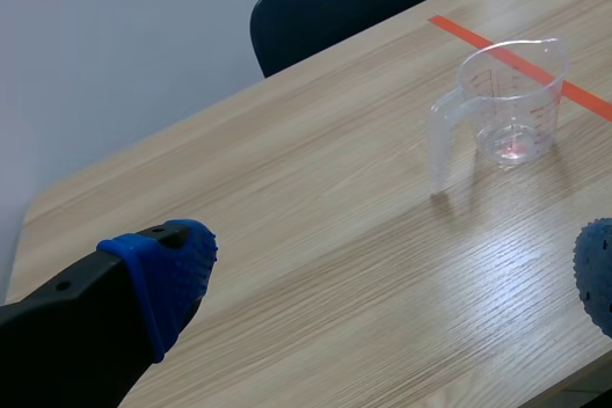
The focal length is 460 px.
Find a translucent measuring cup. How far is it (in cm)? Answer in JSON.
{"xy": [509, 84], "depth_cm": 43.4}
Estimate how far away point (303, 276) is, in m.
0.410
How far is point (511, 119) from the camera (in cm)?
38.4
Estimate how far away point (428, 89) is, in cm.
55.7
